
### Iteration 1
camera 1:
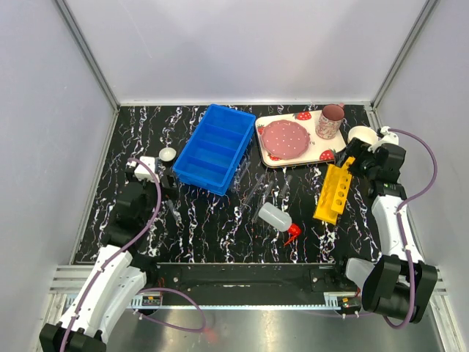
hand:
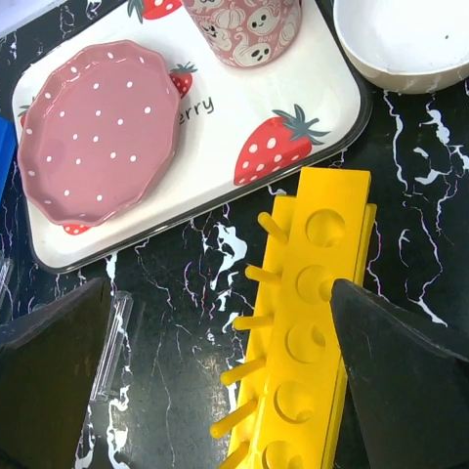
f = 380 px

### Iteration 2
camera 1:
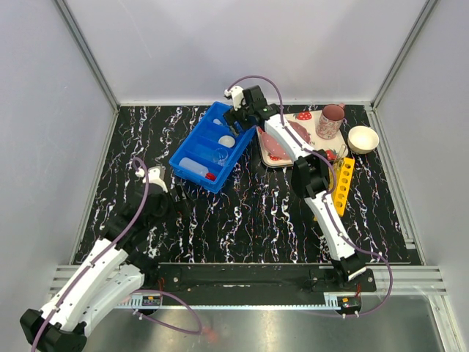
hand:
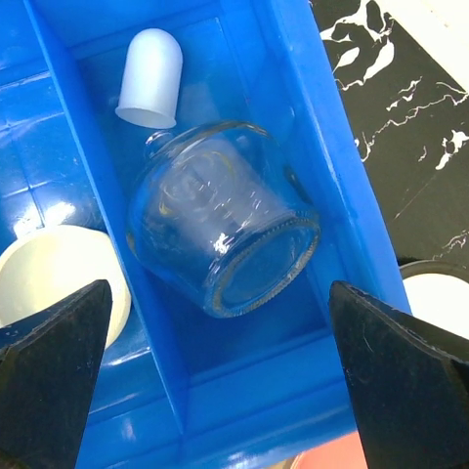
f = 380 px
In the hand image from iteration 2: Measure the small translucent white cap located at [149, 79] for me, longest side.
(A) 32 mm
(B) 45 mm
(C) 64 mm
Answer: B
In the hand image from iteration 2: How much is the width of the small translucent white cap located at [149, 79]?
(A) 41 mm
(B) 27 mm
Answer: B
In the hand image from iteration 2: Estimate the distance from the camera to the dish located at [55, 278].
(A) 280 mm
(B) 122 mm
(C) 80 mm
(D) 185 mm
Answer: D
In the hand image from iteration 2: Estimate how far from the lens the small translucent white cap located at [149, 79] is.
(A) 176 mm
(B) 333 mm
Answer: A
